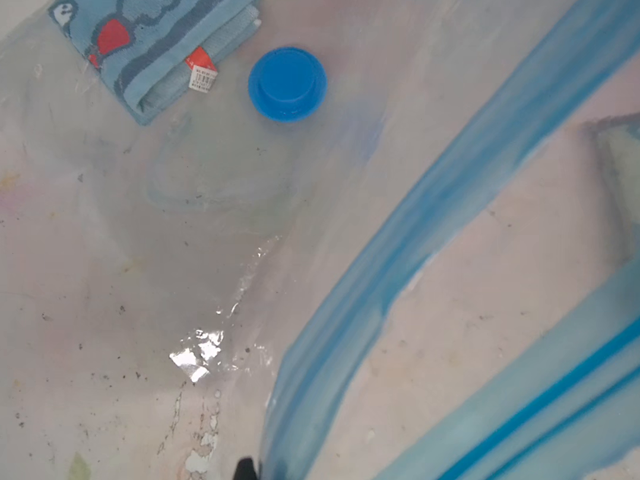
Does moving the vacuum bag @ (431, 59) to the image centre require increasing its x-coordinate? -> no
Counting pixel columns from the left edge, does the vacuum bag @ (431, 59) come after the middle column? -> yes
